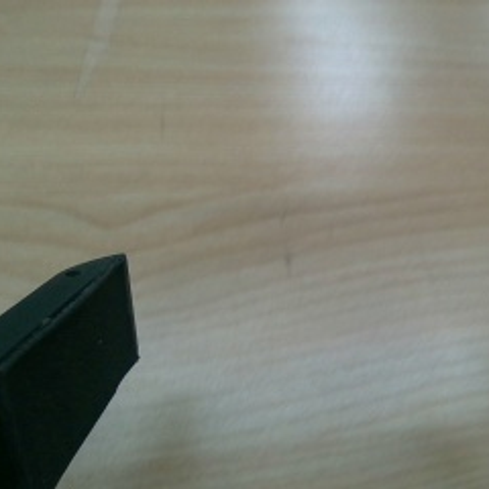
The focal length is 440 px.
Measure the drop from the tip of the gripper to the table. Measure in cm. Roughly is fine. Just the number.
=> 3
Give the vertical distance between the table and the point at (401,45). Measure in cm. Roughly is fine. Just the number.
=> 0
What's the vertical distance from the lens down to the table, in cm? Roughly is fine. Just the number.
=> 12
